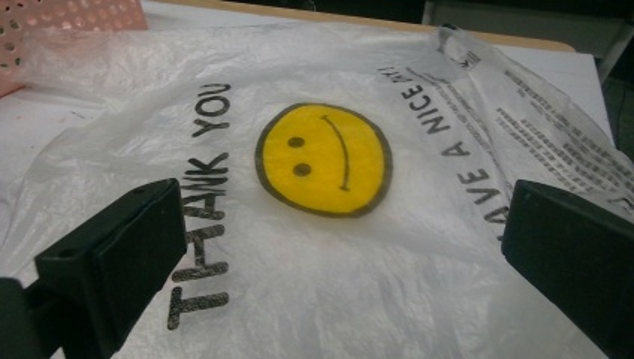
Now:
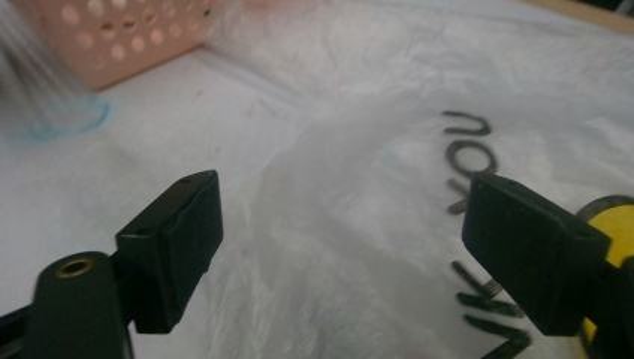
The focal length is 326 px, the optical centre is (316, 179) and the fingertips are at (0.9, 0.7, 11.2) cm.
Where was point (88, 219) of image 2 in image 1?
out of view
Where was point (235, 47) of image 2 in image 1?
[45, 78]
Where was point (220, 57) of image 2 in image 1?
[39, 92]
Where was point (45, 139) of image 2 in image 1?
out of view
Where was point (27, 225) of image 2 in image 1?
out of view
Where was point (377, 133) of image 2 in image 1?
[152, 107]
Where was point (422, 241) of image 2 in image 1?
[171, 153]
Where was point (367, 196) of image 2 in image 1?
[138, 140]
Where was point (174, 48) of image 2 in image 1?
out of view
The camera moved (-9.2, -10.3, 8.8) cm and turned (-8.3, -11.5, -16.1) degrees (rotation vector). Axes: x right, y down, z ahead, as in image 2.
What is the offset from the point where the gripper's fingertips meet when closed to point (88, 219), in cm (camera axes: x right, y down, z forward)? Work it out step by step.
Same point in image 1: out of view, so can't triangulate
Depth ≈ 16.6 cm
Right of the camera = (x - centre x) * depth / focal length = (88 - 316) * 16.6 / 326 = -11.6 cm
Down from the camera = (y - centre y) * depth / focal length = (219 - 179) * 16.6 / 326 = 2.0 cm
From the fingertips = (right, down, depth) - fingertips = (-11.6, 2.0, 16.6) - (0.9, 0.7, 11.2) = (-12.5, 1.3, 5.4) cm
Between the fingers? no
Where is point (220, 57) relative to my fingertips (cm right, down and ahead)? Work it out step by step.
Same point in image 1: (39, 92)
Lens distortion: small
With the camera's turn undone = (39, 92) rotated by (8.3, 11.5, 16.1) degrees = (160, -7)
Disparity in y = -7 - 57 = -64 px
Pixels from centre = -7 - 179 = -186 px
Depth = (focal length * move down - pixels from centre * move ahead) / disparity = (326 * (-10.3) - (-186) * 8.8) / (-64) = (-3357.8 - (-1636.8)) / (-64) = -1721 / (-64) = 26.9 cm
Right of the camera = (x - centre x) * depth / focal length = (220 - 316) * 26.9 / 326 = -7.9 cm
Down from the camera = (y - centre y) * depth / focal length = (57 - 179) * 26.9 / 326 = -10.1 cm
From the fingertips = (right, down, depth) - fingertips = (-7.9, -10.1, 26.9) - (0.9, 0.7, 11.2) = (-8.8, -10.8, 15.7) cm
Between the fingers? no
